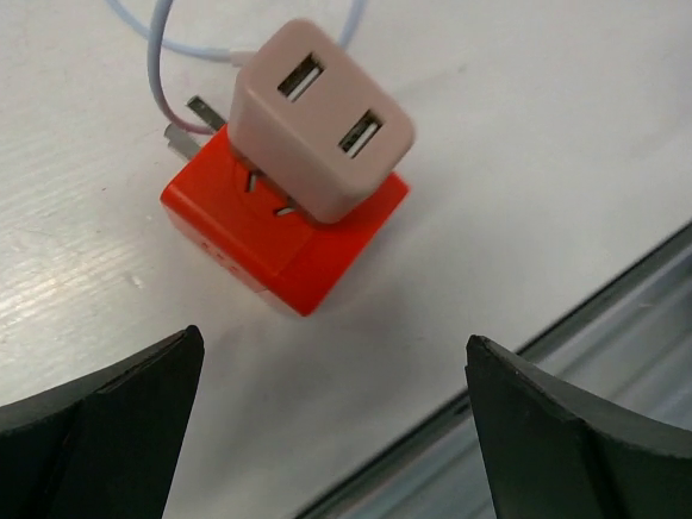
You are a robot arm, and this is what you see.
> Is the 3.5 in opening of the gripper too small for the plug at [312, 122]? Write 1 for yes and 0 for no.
0
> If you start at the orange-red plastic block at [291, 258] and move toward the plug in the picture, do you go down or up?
Up
